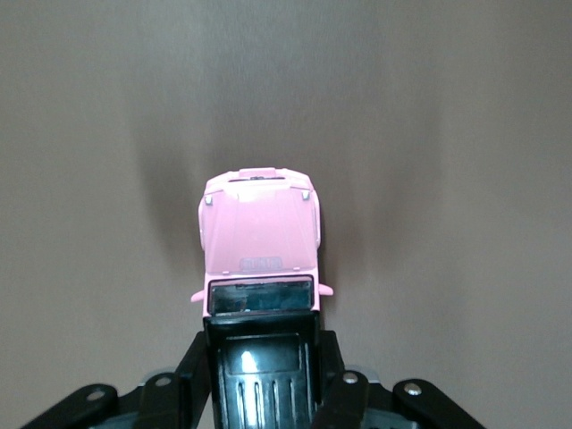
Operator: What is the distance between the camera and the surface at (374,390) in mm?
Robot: 116 mm.
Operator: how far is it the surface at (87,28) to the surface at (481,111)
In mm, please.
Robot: 182 mm.
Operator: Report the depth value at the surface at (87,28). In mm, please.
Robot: 152 mm.
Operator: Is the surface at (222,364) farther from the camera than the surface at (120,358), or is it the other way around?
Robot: The surface at (120,358).
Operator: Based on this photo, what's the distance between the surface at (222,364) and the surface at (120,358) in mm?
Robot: 83 mm.
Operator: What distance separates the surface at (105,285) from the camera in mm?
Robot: 173 mm.
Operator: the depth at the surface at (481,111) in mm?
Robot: 159 mm.
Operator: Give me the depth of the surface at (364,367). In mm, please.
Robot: 173 mm.
